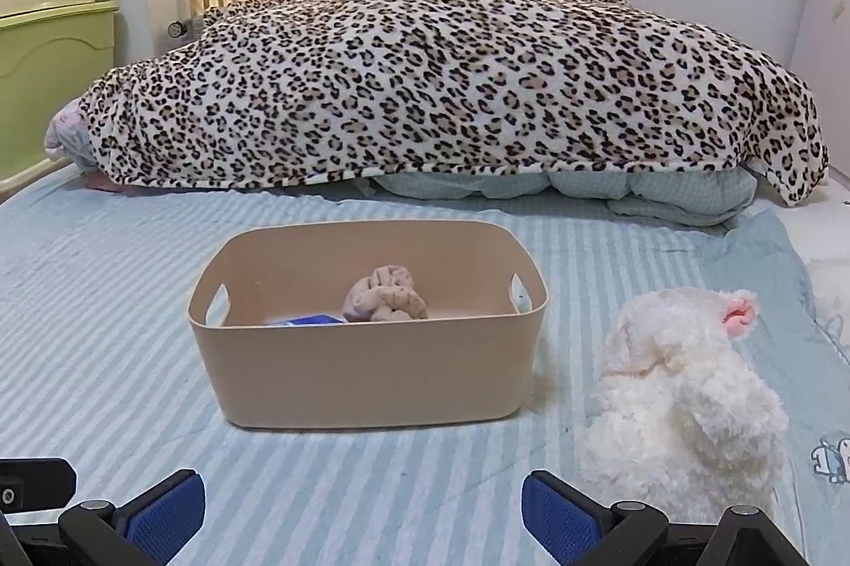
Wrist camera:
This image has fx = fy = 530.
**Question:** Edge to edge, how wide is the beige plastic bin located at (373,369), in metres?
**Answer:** 0.264

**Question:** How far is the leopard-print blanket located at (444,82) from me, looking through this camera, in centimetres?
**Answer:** 71.6

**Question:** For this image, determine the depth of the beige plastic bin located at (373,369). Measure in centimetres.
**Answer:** 39.2

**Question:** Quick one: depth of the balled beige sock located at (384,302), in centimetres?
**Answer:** 50.1

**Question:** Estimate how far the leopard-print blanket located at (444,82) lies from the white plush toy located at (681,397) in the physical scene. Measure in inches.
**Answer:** 24.3

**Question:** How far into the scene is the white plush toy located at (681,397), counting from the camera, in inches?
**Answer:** 11.6

